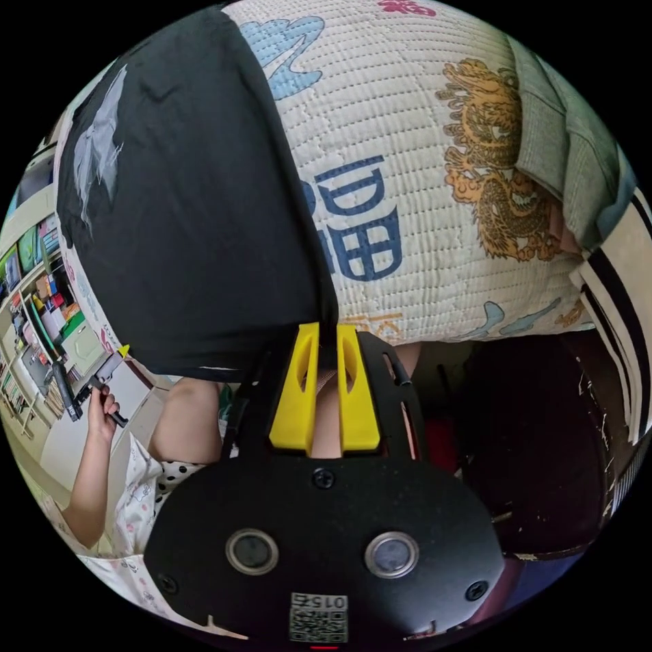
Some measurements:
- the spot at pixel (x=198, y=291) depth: 174mm.
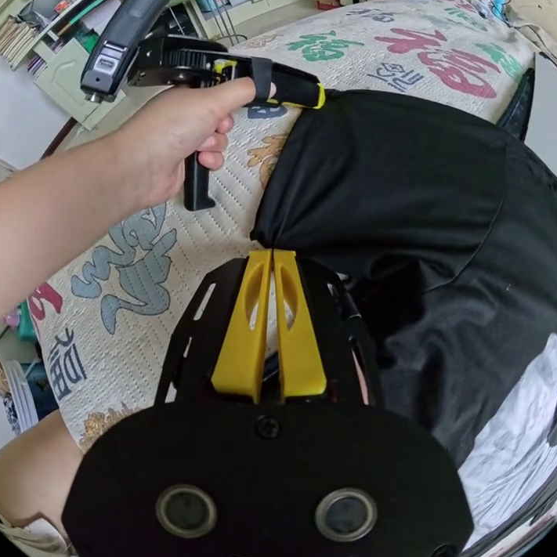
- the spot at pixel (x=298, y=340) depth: 74mm.
